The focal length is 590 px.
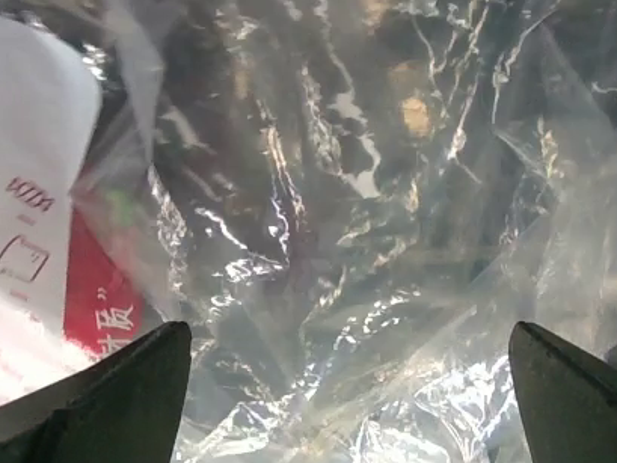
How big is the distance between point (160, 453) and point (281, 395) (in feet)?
0.599

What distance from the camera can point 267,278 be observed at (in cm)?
25.2

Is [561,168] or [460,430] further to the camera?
[460,430]

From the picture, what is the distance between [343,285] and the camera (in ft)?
0.779

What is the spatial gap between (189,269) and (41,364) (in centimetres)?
8.7

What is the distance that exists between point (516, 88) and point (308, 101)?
64 mm

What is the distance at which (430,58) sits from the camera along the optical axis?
6.42 inches

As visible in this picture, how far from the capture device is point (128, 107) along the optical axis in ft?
0.721

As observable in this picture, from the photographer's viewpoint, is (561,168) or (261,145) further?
(261,145)

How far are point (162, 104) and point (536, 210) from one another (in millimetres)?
132

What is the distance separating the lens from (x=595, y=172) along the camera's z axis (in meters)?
0.165

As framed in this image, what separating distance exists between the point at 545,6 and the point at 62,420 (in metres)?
0.137

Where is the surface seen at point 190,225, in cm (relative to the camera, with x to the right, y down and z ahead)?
(-4.8, -0.2, 24.9)

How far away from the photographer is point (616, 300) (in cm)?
18.8

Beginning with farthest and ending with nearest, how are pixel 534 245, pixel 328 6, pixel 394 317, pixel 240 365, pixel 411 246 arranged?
pixel 240 365 → pixel 394 317 → pixel 411 246 → pixel 534 245 → pixel 328 6

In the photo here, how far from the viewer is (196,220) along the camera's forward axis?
0.808 feet

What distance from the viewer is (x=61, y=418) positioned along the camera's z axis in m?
0.087

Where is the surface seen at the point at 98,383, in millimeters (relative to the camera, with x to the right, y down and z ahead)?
(-35, 26, 102)

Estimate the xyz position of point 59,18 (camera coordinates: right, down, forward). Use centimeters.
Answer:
(-8.0, -6.9, 20.0)

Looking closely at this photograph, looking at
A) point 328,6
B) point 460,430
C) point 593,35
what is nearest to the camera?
point 593,35

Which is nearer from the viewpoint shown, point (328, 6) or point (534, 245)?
point (328, 6)

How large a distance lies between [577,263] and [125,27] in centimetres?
16.5

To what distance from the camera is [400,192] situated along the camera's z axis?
0.647 ft
